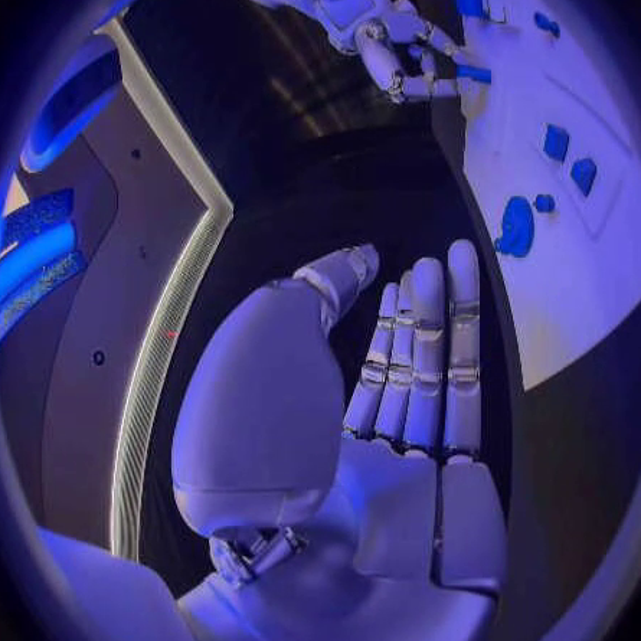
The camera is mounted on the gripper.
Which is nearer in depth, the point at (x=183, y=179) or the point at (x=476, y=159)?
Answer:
the point at (x=476, y=159)
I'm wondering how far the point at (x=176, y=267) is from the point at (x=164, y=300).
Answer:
~223mm
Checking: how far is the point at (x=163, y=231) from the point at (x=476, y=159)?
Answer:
~1707mm
